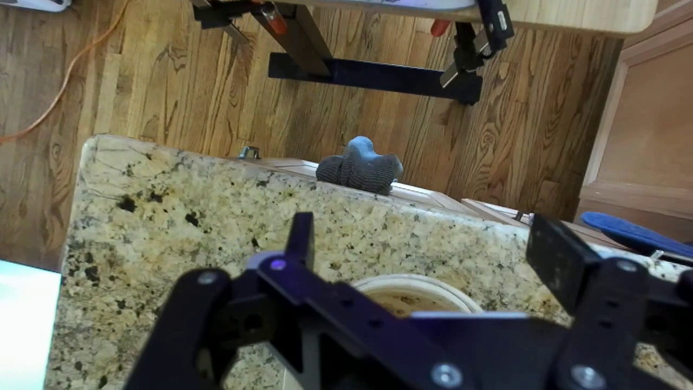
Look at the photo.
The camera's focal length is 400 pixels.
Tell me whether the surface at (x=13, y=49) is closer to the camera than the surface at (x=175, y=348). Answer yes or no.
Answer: no
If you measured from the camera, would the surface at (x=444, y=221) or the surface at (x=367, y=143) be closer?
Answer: the surface at (x=444, y=221)
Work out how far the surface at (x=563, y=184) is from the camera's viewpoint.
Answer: approximately 1.32 m
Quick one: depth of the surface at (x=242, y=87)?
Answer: approximately 1.37 m
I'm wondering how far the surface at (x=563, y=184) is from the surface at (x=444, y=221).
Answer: approximately 1.08 m
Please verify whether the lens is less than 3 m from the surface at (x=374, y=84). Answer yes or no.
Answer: yes
